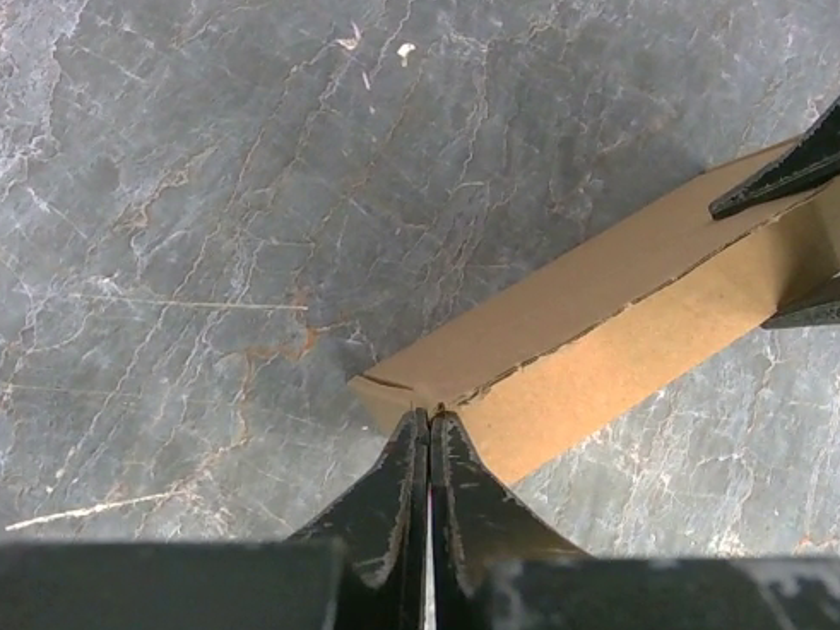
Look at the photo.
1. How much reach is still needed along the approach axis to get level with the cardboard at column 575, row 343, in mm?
25 mm
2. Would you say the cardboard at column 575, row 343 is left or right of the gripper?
right
